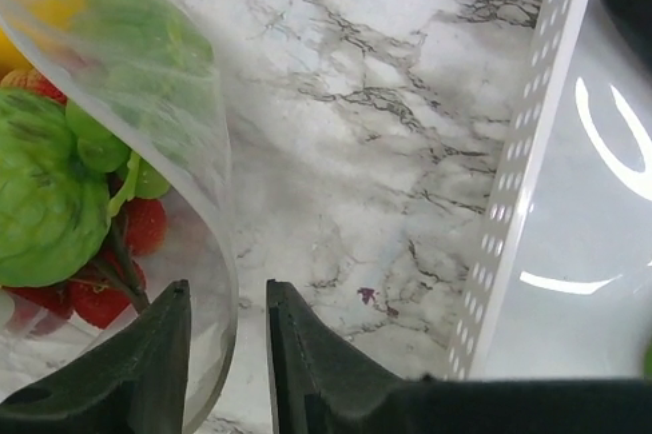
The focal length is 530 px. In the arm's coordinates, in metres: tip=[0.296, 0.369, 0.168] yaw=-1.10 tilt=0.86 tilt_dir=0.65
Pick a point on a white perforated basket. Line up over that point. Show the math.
White perforated basket: pixel (529, 323)
Spot straight below the gripper: (297, 255)
Offset right in the picture ≈ 0.121 m
Offset up in the picture ≈ -0.036 m
Picture right, in the arm's axes = (cos(yaw), sin(yaw)) = (cos(-1.10), sin(-1.10)) = (0.454, -0.891)
Picture up, in the arm's axes = (-sin(yaw), cos(yaw)) = (0.891, 0.454)
Move = offset right × picture right + offset up × picture up = 0.121 × (0.454, -0.891) + (-0.036) × (0.891, 0.454) = (0.023, -0.124) m
Goal = tip + move = (0.296, 0.369) + (0.023, -0.124) = (0.319, 0.245) m
Distance to move = √(0.023² + (-0.124)²) = 0.126 m
Lined up before the move (within 0.02 m)? 0.126 ≥ 0.02, so no
